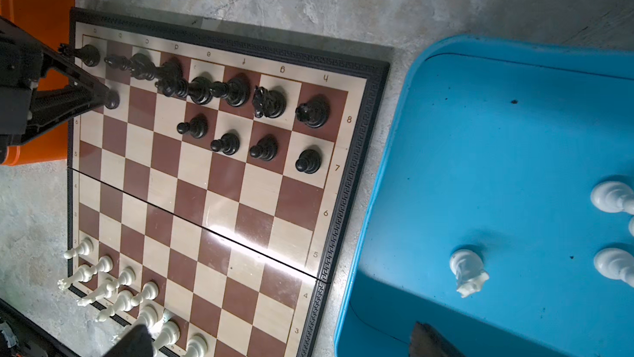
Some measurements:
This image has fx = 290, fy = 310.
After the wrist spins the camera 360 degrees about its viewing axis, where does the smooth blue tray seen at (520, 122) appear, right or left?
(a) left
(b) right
(b) right
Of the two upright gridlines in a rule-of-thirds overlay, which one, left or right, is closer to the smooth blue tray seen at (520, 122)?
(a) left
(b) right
(b) right
